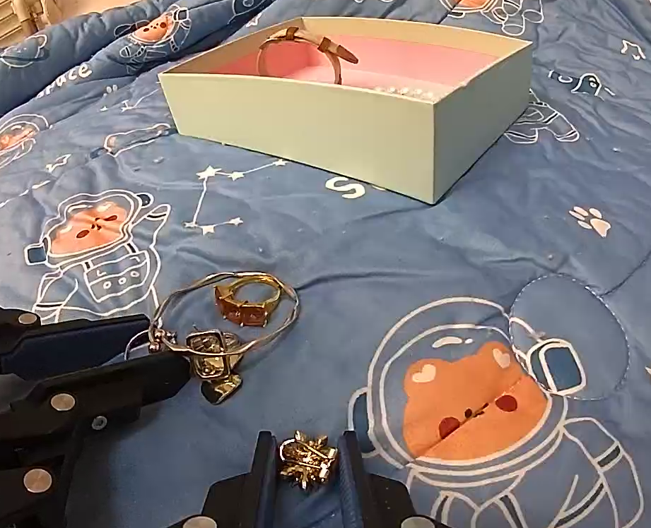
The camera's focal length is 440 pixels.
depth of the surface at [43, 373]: 123 mm
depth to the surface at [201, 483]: 107 mm
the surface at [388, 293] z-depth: 155 mm
